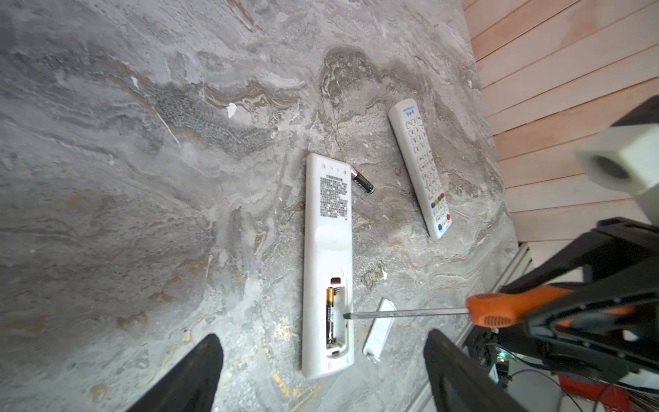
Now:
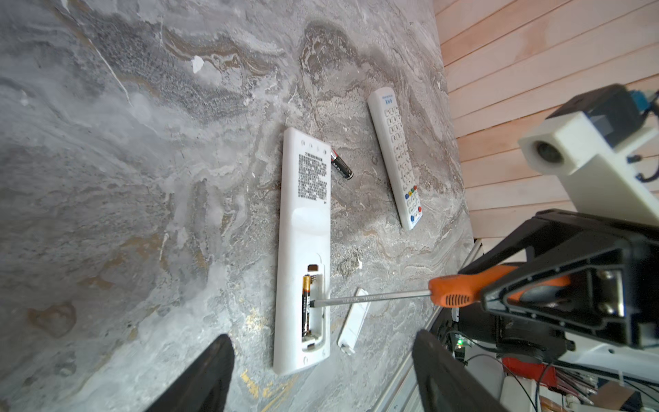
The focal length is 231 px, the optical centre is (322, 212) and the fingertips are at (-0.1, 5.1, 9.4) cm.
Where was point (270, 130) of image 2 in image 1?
[295, 157]
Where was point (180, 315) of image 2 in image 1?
[222, 323]
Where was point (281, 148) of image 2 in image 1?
[304, 172]
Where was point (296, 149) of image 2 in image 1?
[317, 173]
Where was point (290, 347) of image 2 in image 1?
[315, 353]
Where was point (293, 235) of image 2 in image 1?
[316, 251]
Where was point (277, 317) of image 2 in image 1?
[304, 326]
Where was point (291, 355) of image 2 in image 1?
[317, 361]
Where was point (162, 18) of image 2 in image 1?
[203, 77]
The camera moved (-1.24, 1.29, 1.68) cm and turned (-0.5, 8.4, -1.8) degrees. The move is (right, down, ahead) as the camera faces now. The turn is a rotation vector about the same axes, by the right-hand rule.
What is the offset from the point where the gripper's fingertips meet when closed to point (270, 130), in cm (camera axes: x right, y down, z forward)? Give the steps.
In image 1: (295, 157)
Lens distortion: small, but non-square pixels can throw off triangulation
Estimated depth ≈ 19.8 cm
Right of the camera ≈ -4.4 cm
Down from the camera ≈ -6.5 cm
Offset = (right, down, depth) - fingertips = (-4.4, -6.5, 19.8) - (-0.1, 5.1, 9.4) = (-4.3, -11.6, 10.4) cm
Between the fingers? no
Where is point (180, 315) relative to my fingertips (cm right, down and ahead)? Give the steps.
In image 1: (222, 323)
Lens distortion: small, but non-square pixels can throw off triangulation
Estimated depth ≈ 13.9 cm
Right of the camera ≈ -8.6 cm
Down from the camera ≈ 5.8 cm
Offset = (right, down, depth) - fingertips = (-8.6, 5.8, 13.9) - (-0.1, 5.1, 9.4) = (-8.5, 0.7, 4.5) cm
Between the fingers? no
